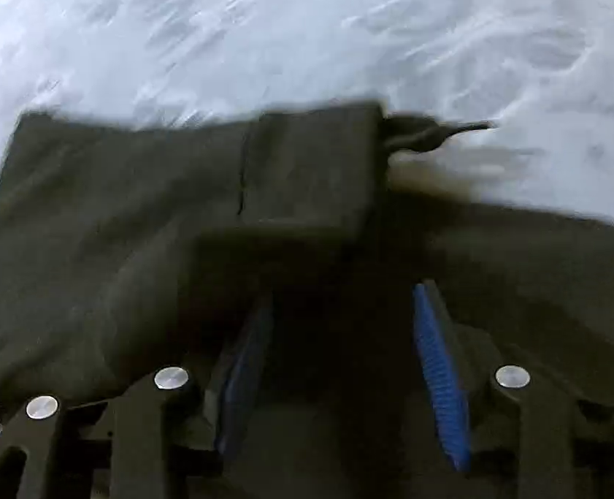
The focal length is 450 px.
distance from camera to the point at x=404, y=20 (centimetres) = 21.9
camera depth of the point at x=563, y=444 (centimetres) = 5.8
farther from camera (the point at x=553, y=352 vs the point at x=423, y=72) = point at x=423, y=72
